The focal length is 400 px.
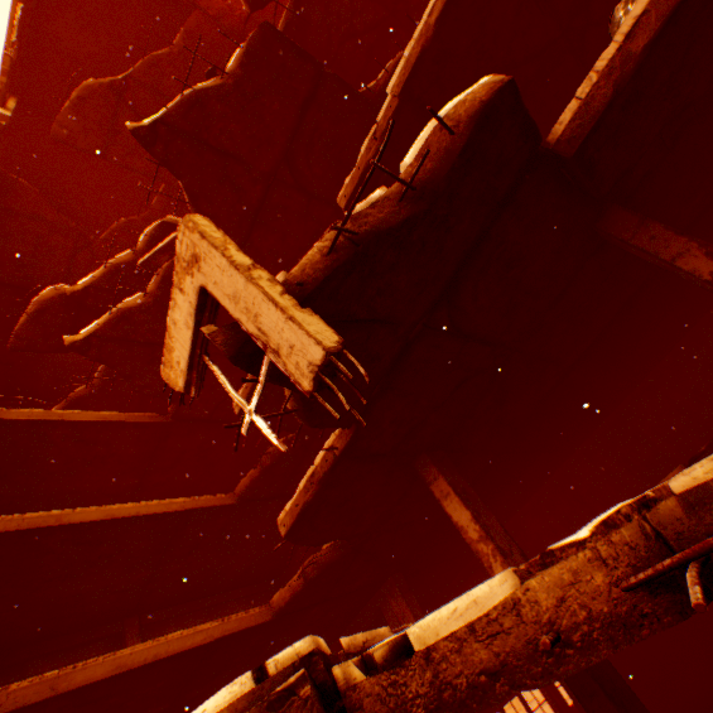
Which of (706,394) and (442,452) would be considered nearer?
(442,452)

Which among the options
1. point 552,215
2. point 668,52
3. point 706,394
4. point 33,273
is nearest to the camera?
point 668,52

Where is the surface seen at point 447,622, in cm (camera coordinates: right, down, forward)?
(38, 109, 169)

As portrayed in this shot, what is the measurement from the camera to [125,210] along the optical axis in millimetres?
16245

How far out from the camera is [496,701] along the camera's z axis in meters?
1.52

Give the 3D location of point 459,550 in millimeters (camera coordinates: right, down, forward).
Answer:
(3441, 6379, 13393)

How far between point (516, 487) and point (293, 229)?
979cm

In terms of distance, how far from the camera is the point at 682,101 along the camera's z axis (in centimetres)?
462

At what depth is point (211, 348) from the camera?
11.3 meters

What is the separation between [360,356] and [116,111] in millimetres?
12382

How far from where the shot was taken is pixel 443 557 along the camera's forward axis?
507 inches

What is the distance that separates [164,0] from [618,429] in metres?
19.7

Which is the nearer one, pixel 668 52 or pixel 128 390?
pixel 668 52

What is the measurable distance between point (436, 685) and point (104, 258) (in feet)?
53.0

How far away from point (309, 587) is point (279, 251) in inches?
309

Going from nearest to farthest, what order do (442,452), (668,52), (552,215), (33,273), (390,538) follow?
(668,52)
(552,215)
(442,452)
(390,538)
(33,273)

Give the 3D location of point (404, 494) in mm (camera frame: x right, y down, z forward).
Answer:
(1011, 2827, 8410)

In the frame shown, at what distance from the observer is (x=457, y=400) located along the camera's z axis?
699cm

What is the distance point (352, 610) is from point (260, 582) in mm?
4554

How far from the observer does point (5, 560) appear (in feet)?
28.0

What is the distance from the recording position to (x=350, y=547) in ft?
28.9

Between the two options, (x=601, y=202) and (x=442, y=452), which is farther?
(x=442, y=452)

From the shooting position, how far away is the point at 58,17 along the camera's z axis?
12243 millimetres
